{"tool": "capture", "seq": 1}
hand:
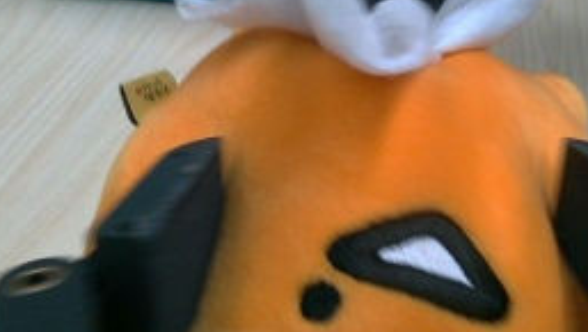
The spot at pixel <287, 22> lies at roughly 4.2 inches from the camera.
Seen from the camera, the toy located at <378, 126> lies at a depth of 3.9 inches.
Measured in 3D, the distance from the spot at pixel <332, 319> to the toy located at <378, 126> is 1.7 inches.
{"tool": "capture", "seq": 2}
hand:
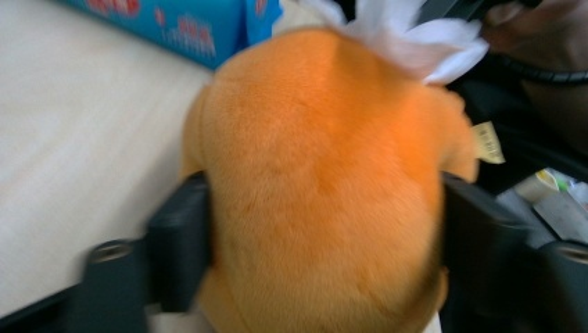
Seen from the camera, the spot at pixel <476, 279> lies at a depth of 2.7 inches.
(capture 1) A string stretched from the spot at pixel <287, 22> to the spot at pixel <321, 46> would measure 0.4 inches.
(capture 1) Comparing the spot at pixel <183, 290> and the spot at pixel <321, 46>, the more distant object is the spot at pixel <321, 46>.
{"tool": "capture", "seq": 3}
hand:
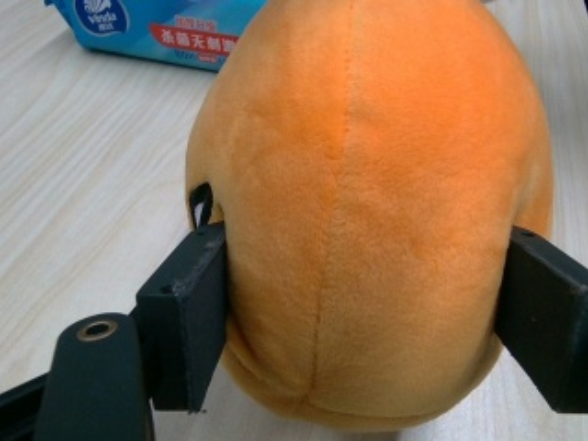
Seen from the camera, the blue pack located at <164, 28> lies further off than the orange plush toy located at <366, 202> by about 7.0 inches.
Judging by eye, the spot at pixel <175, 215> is 7.7 inches from the camera.
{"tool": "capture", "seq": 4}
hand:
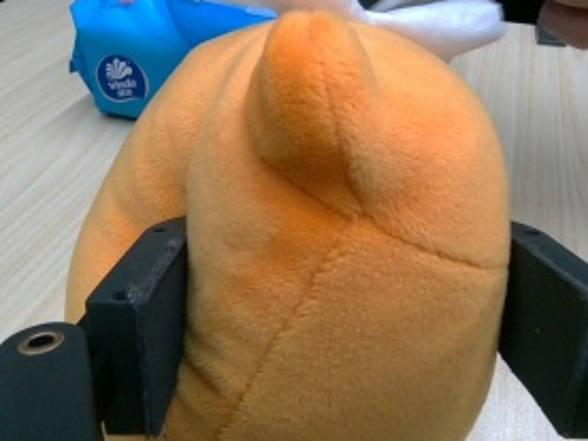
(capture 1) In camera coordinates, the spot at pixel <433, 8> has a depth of 4.4 inches.
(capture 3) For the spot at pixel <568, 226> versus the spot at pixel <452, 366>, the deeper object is the spot at pixel <568, 226>.
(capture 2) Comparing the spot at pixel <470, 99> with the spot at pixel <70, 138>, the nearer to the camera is the spot at pixel <70, 138>.
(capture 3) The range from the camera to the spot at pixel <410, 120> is 2.6 inches.
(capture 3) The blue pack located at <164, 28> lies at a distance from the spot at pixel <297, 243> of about 8.9 inches.
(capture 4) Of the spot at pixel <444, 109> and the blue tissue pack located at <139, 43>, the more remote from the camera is the blue tissue pack located at <139, 43>.
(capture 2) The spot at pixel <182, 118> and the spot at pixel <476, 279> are 6.7 inches apart.
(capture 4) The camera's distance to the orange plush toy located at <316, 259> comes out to 2.5 inches.
